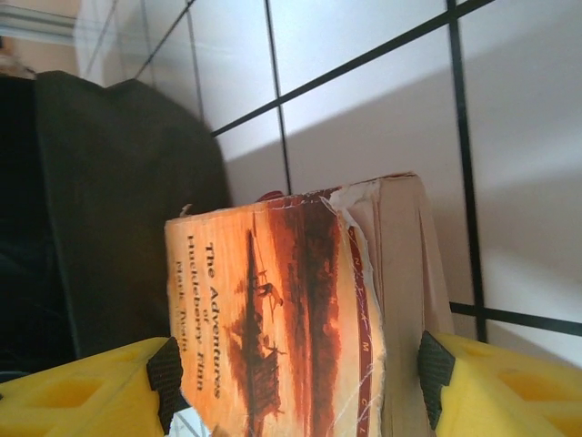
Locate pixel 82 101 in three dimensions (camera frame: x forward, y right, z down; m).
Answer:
(0.251, -0.147, -0.085)

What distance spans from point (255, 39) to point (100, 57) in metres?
0.426

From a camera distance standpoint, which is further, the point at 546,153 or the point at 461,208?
the point at 461,208

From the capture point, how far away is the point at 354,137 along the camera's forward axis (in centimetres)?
15.8

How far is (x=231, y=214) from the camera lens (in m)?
0.150

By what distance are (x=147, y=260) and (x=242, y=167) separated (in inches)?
3.42

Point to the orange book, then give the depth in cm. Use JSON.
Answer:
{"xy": [291, 319], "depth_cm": 11.8}

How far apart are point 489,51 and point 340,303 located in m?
0.090

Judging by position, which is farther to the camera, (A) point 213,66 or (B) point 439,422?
(A) point 213,66

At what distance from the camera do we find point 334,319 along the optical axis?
101 millimetres

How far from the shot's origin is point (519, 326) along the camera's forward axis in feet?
0.373

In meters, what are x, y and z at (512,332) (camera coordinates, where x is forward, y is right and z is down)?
(0.116, 0.072, 0.036)

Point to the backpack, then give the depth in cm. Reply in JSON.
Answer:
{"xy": [119, 208], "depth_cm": 23.4}

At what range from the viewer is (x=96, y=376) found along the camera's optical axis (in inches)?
2.74

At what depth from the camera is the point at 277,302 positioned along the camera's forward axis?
12.4 cm

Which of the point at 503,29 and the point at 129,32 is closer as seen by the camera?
the point at 503,29

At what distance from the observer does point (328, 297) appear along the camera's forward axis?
10.2 cm

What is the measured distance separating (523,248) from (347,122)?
0.282 ft

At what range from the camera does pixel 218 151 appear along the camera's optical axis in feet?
0.857
